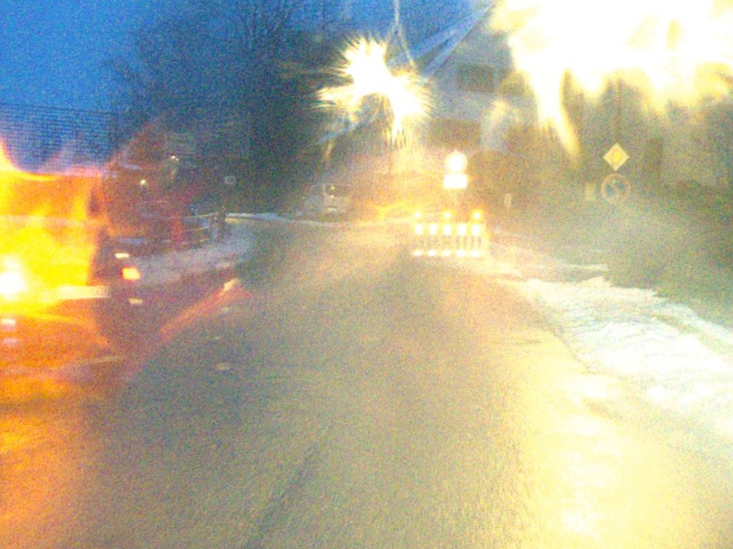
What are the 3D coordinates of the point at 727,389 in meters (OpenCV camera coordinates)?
(3.08, 0.95, 11.49)

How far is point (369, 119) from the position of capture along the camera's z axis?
38403 millimetres

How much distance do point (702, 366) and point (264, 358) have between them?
475cm

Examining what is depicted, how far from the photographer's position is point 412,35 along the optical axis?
125 feet

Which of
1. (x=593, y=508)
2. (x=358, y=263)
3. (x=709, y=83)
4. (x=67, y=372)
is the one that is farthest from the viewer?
(x=358, y=263)

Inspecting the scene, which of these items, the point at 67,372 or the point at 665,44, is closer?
the point at 67,372

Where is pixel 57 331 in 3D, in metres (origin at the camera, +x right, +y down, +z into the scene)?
(-2.64, 0.46, 12.06)

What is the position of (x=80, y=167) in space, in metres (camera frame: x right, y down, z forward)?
(-16.64, -5.97, 81.62)

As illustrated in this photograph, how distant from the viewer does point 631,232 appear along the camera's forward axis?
26134mm

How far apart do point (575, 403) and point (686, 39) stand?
2330 cm

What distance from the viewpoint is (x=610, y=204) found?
28106mm

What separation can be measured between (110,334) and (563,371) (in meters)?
4.64

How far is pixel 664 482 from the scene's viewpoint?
8.28 meters

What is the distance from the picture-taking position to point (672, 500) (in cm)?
756

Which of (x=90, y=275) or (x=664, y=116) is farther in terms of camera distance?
(x=664, y=116)

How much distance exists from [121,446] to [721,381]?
18.8 ft

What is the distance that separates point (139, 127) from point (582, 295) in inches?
1693

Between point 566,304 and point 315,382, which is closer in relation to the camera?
point 315,382

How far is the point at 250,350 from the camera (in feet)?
53.0

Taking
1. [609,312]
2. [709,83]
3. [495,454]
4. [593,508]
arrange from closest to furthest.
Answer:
[593,508] < [495,454] < [609,312] < [709,83]

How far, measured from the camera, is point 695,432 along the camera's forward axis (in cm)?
974

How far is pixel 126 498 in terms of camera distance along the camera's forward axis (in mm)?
7782

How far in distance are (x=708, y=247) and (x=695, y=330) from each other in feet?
11.1
